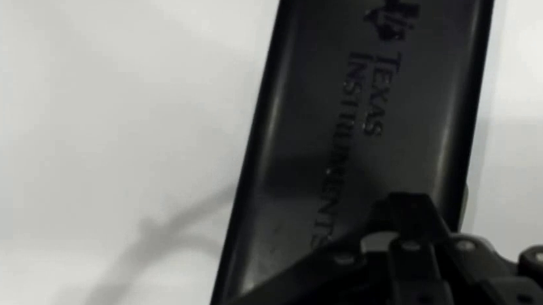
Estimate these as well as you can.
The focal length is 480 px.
How long would a straight line from pixel (32, 161) to the cover at (356, 133) be (inches)?
Just about 5.3 in.
Which one is closer to the lens, the cover at (356, 133) or pixel (295, 281), in this image?
The closer one is pixel (295, 281).
Check whether pixel (354, 210) lies at a greater depth than pixel (243, 126).
Nope.
Pixel (32, 161) vs pixel (338, 169), which is nearer the lens?
Pixel (338, 169) is nearer.
Could you tell me how far apart pixel (295, 281) and pixel (42, 209) really are (inches)?
roughly 5.4 in
Estimate the distance from the camera to pixel (42, 209). Answer in inches.
Depth: 8.1 in.
depth from camera for pixel (142, 41)
Answer in inches.
Maybe 8.3 in.
Could you work out the distance between pixel (243, 126) and pixel (338, 169) (inches)?
Approximately 2.0 in.
